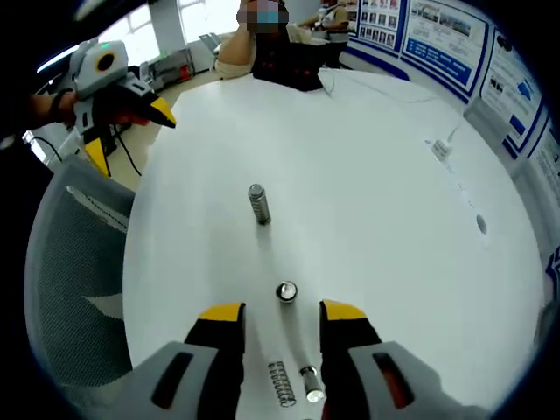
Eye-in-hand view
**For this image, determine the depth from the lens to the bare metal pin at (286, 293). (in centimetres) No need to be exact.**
Somewhere near 12 centimetres.

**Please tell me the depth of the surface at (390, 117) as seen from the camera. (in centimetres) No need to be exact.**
The camera is 33 centimetres from the surface at (390, 117).

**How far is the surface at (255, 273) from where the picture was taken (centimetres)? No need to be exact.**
Estimated at 18 centimetres.

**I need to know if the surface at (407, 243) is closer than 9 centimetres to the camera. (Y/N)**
N.

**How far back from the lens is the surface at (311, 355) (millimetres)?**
I'd say 136 millimetres.

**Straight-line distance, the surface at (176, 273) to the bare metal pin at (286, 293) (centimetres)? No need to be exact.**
Just about 14 centimetres.

